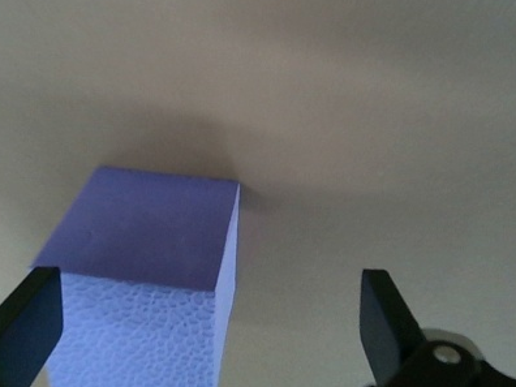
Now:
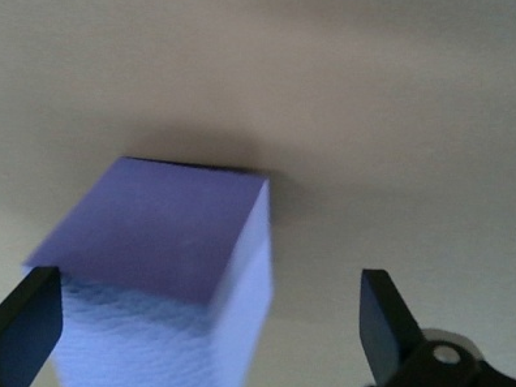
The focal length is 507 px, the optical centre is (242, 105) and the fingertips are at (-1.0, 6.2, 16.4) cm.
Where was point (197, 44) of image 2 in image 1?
[180, 56]
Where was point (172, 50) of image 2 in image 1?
[156, 60]
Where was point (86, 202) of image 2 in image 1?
[77, 207]
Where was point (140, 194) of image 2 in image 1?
[127, 200]
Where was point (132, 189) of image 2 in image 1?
[118, 195]
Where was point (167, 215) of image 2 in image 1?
[158, 217]
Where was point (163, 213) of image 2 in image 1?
[153, 215]
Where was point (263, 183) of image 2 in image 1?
[237, 187]
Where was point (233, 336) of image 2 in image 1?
[219, 328]
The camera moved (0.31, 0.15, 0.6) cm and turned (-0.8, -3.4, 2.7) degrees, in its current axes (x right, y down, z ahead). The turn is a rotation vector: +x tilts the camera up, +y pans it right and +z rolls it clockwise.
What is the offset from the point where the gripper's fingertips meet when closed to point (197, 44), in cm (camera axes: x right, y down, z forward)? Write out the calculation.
In image 1: (180, 56)
Lens distortion: small
Corrected for the turn = (180, 56) rotated by (0.8, 3.4, -2.7) degrees = (208, 51)
Disparity in x = 208 - 197 = 11 px
Pixels from centre = 208 - 242 = -34 px
Depth = (focal length * move right - pixels from centre * move ahead) / disparity = (507 * 0.31 - (-34) * 0.6) / 11 = (157.17 - (-20.4)) / 11 = 177.57 / 11 = 16.1 cm
Right of the camera = (x - centre x) * depth / focal length = (197 - 242) * 16.1 / 507 = -1.4 cm
Down from the camera = (y - centre y) * depth / focal length = (44 - 105) * 16.1 / 507 = -1.9 cm
From the fingertips = (right, down, depth) - fingertips = (-1.4, -1.9, 16.1) - (-1.0, 6.2, 16.4) = (-0.4, -8.1, -0.3) cm
Would closing now pinch that exact spot? no
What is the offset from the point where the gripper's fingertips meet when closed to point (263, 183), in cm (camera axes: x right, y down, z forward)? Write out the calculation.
In image 1: (237, 187)
Lens distortion: small
Corrected for the turn = (237, 187) rotated by (0.8, 3.4, -2.7) degrees = (271, 179)
Disparity in x = 271 - 263 = 8 px, too small to triangulate
Depth ~ 18.1 cm
Right of the camera = (x - centre x) * depth / focal length = (263 - 242) * 18.1 / 507 = 0.7 cm
Down from the camera = (y - centre y) * depth / focal length = (183 - 105) * 18.1 / 507 = 2.8 cm
From the fingertips = (right, down, depth) - fingertips = (0.7, 2.8, 18.1) - (-1.0, 6.2, 16.4) = (1.7, -3.4, 1.7) cm
Would closing now pinch that exact spot? no
